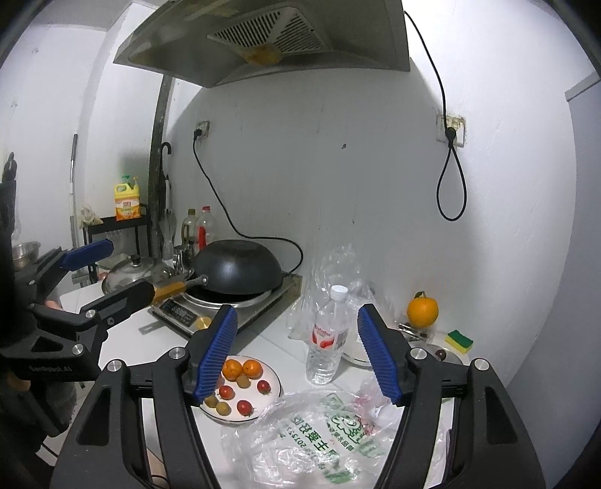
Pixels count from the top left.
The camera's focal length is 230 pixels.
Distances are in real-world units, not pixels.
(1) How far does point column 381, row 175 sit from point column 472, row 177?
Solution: ~289 millimeters.
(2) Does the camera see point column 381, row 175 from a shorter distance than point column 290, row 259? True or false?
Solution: True.
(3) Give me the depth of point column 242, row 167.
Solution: ~855 millimeters.
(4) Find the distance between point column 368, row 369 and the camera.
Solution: ~487 millimeters.
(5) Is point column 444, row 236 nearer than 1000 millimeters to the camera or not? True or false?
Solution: True.
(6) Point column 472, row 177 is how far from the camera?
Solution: ~511 millimeters.
